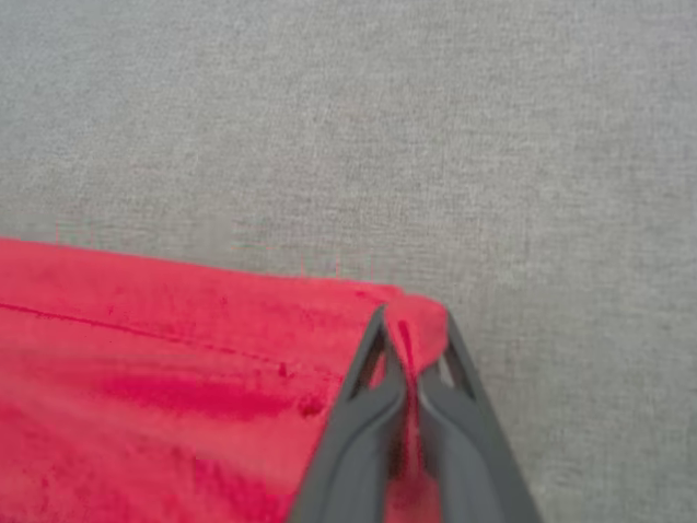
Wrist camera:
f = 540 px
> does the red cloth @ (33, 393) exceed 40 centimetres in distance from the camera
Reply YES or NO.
NO.
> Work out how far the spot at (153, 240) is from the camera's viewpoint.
~24.3 centimetres.
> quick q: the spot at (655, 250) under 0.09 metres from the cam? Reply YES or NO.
NO.
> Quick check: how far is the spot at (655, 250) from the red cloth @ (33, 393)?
~24.0 centimetres.
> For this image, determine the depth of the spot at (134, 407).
~19.9 centimetres.
